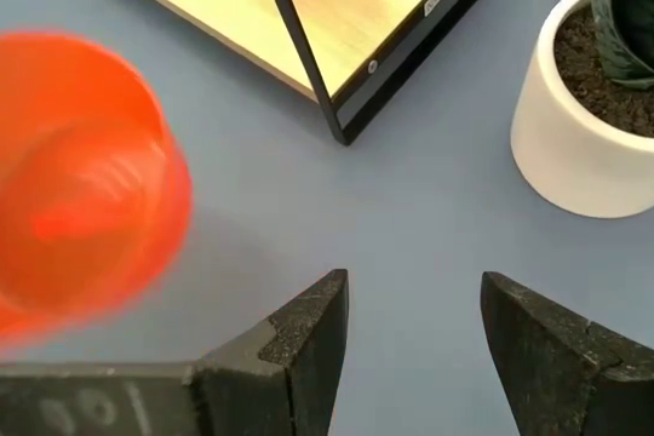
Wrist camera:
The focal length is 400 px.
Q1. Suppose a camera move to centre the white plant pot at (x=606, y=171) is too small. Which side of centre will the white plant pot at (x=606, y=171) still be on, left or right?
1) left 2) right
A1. 2) right

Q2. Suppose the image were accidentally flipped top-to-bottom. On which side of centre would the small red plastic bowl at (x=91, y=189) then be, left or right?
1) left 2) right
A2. 1) left

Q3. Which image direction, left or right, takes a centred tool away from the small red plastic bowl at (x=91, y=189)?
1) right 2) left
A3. 1) right

